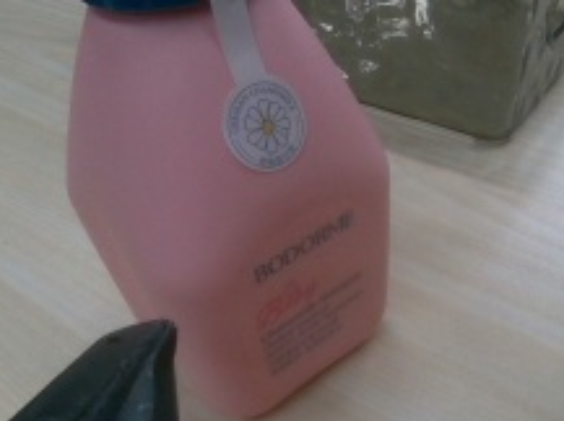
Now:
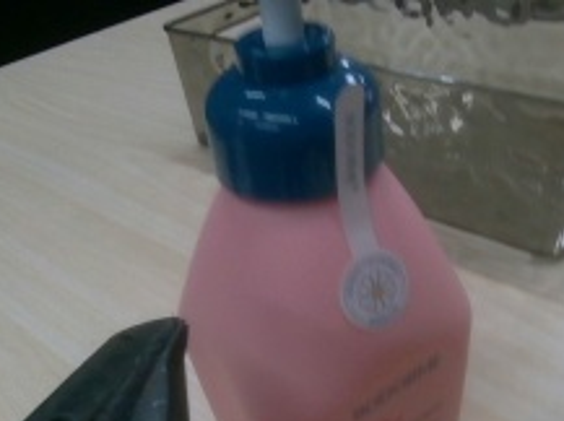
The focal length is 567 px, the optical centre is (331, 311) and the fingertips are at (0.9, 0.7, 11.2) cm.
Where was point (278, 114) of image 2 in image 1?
out of view
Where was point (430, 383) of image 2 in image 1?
[345, 245]
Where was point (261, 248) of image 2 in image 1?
[131, 73]
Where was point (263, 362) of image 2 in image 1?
[146, 209]
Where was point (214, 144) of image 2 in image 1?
out of view
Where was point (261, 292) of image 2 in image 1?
[136, 127]
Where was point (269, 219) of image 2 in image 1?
[136, 37]
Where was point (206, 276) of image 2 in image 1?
[82, 118]
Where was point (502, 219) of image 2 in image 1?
[440, 102]
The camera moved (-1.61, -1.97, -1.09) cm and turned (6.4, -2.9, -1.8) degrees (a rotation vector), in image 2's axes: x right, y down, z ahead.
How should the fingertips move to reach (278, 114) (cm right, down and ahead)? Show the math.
In image 1: out of view, so can't triangulate
Depth: about 10.8 cm
Right of the camera = (x - centre x) * depth / focal length = (278 - 331) * 10.8 / 567 = -1.0 cm
Down from the camera = (y - centre y) * depth / focal length = (114 - 311) * 10.8 / 567 = -3.8 cm
From the fingertips = (right, down, depth) - fingertips = (-1.0, -3.8, 10.8) - (0.9, 0.7, 11.2) = (-1.9, -4.5, -0.4) cm
Between the fingers? no
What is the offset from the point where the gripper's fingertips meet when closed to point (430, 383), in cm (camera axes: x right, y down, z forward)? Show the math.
In image 1: (345, 245)
Lens distortion: small
With the camera's turn undone = (345, 245) rotated by (-6.4, 2.9, 1.8) degrees = (375, 309)
Disparity in y = 309 - 383 = -74 px
Pixels from centre = 309 - 311 = -2 px
Depth = (focal length * move down - pixels from centre * move ahead) / disparity = (567 * (-1.97) - (-2) * (-1.09)) / (-74) = (-1116.99 - 2.18) / (-74) = -1119.17 / (-74) = 15.1 cm
Right of the camera = (x - centre x) * depth / focal length = (430 - 331) * 15.1 / 567 = 2.6 cm
Down from the camera = (y - centre y) * depth / focal length = (383 - 311) * 15.1 / 567 = 1.9 cm
From the fingertips = (right, down, depth) - fingertips = (2.6, 1.9, 15.1) - (0.9, 0.7, 11.2) = (1.7, 1.2, 3.9) cm
Between the fingers? no
